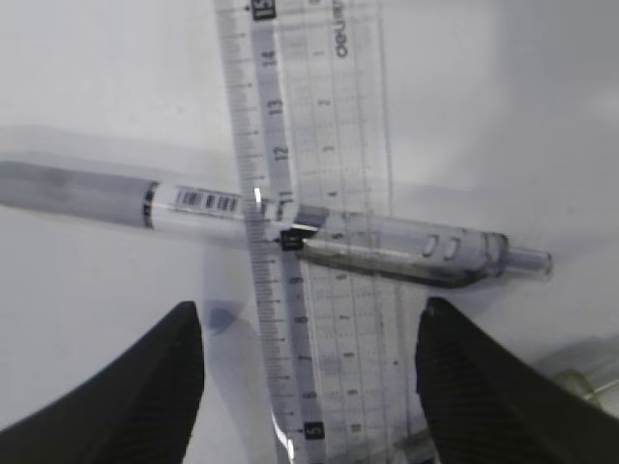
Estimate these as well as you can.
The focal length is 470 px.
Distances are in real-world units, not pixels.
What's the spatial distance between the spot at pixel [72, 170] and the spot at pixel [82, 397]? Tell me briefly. approx 6.0 cm
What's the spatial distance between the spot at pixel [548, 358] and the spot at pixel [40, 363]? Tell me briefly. approx 13.8 cm
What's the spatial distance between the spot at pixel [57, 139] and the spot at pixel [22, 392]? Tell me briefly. approx 7.5 cm
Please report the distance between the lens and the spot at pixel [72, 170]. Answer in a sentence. I'd estimate 11.7 cm.
